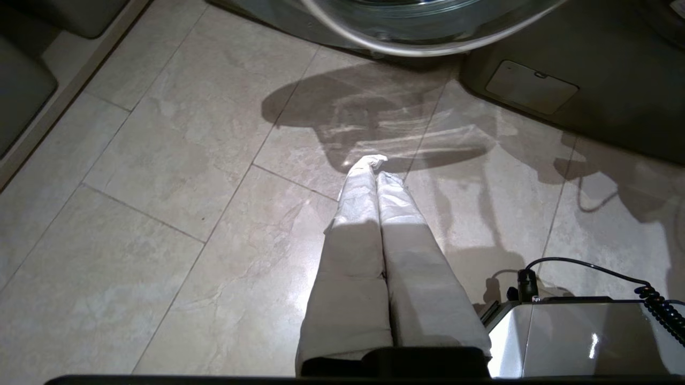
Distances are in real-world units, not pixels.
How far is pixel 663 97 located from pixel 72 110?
1.26 metres

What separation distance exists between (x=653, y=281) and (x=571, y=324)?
42.2cm

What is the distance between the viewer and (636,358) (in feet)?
1.45

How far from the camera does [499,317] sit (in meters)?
0.47

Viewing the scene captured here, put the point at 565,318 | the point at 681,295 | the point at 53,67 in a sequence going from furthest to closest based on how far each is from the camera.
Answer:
the point at 53,67 > the point at 681,295 > the point at 565,318

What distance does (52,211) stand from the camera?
77.1cm

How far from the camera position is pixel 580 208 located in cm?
75.6

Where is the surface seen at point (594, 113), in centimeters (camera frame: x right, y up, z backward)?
(53.1, 17.0, -72.2)

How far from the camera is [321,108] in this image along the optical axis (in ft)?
2.75

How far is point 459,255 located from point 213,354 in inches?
21.24

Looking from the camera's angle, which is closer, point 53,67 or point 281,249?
point 281,249

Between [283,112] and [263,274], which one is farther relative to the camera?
[283,112]

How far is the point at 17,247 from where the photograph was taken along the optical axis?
75.0 centimetres

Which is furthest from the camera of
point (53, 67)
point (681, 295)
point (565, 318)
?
point (53, 67)

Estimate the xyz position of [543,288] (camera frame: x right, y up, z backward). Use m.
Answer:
(0.413, -0.193, -0.705)

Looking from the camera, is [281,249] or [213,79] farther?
[213,79]

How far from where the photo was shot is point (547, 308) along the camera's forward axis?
1.511 feet

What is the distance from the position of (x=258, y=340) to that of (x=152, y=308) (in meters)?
0.23

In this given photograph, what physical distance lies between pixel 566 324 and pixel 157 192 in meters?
0.81

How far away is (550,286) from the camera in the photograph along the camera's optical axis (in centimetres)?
70.8

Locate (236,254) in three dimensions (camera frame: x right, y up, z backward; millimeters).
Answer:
(-225, -127, -738)

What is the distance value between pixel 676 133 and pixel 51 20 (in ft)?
4.68

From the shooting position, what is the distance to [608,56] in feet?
1.94
